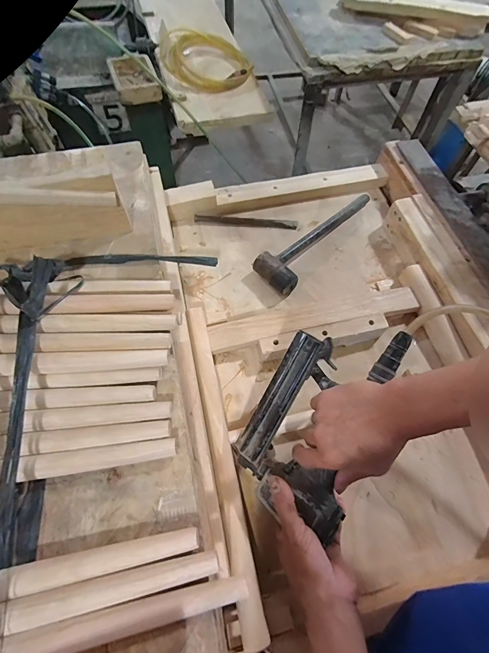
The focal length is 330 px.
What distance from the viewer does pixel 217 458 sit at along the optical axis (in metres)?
0.468

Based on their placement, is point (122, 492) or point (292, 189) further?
point (292, 189)

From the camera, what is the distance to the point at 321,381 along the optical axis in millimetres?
440

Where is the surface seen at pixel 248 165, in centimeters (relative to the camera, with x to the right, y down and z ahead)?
(2.8, -101.8, 208.0)

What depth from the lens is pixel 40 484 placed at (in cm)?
35.1

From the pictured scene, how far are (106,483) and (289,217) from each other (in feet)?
2.003

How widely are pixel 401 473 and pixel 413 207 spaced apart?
0.498 m

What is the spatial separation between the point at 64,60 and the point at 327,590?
1611 mm

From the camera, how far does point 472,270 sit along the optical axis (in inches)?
23.14

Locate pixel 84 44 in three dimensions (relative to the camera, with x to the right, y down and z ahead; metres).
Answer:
(-0.558, -0.983, 1.151)

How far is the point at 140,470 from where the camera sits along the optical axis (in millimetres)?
360

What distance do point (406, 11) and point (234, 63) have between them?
1.935ft

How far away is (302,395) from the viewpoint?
540 mm

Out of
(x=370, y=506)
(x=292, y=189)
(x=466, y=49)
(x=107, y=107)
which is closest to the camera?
(x=370, y=506)

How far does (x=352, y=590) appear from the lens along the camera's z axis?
35.7 centimetres

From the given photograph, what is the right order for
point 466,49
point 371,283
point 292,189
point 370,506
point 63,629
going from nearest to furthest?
point 63,629 → point 370,506 → point 371,283 → point 292,189 → point 466,49

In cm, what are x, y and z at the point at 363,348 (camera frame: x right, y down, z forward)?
(21.5, 3.9, 59.6)

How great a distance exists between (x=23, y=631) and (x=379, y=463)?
36.2 centimetres

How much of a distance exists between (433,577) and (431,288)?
44.2cm

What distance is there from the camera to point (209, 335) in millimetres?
571

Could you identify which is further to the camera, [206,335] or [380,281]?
[380,281]

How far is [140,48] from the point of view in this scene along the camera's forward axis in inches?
49.37

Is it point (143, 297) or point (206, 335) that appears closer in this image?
point (143, 297)
